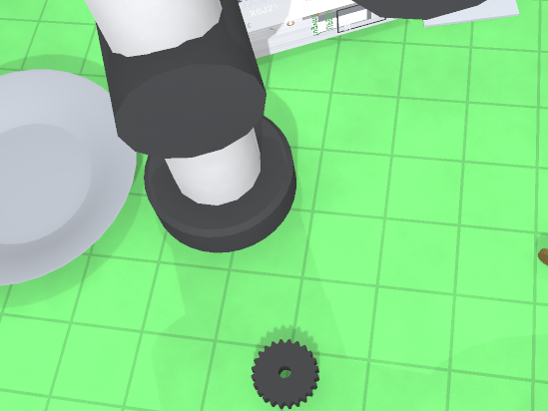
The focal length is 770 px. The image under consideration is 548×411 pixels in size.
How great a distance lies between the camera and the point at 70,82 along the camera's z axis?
616mm

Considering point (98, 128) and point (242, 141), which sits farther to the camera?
point (98, 128)

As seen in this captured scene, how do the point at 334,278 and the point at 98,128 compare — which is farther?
the point at 98,128

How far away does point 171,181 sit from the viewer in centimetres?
54.7

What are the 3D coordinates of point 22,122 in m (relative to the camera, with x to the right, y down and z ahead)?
(-0.202, -0.067, 0.622)

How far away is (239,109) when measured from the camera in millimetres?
420

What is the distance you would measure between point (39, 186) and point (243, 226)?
0.175 metres

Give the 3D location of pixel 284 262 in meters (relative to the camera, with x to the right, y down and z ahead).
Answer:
(0.008, 0.041, 0.547)

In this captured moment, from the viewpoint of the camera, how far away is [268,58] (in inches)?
24.82

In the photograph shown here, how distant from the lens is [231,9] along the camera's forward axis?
1.369ft

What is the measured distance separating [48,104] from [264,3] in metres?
0.190

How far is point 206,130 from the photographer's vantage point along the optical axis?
0.429m

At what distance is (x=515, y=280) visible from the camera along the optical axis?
0.522 metres

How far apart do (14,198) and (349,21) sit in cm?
29.7

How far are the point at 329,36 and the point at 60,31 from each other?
23.3 cm

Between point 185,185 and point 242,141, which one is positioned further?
point 185,185

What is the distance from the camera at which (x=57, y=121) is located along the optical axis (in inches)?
24.33
